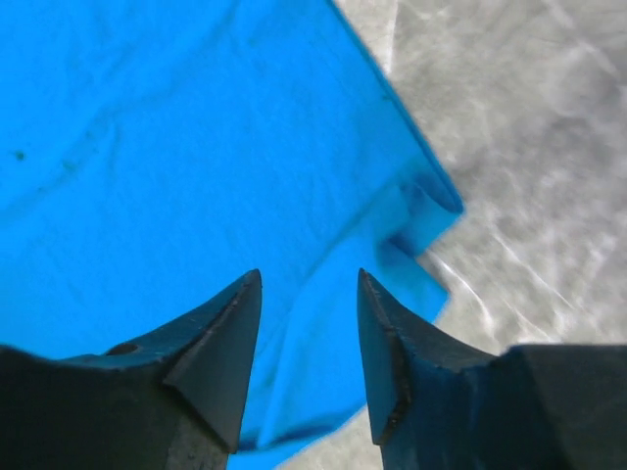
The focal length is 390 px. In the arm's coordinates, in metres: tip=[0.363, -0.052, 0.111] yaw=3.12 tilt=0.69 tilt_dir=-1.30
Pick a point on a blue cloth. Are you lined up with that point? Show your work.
Blue cloth: at (192, 142)
Where the gripper would land if it went straight down: (351, 229)
Error right in the picture ≈ -0.106 m
Error up in the picture ≈ 0.054 m
Picture right, in the arm's axes = (cos(yaw), sin(yaw)) = (cos(3.12), sin(3.12)) = (-1.000, 0.022)
Picture up, in the arm's axes = (-sin(yaw), cos(yaw)) = (-0.022, -1.000)
Move = error right × picture right + error up × picture up = -0.106 × (-1.000, 0.022) + 0.054 × (-0.022, -1.000) = (0.105, -0.056) m
Target = tip + move = (0.363, -0.052) + (0.105, -0.056) = (0.468, -0.108) m
Length of the move = √(0.105² + (-0.056)²) = 0.119 m
Lined up (within 0.02 m)? 0.119 ≥ 0.02, so no
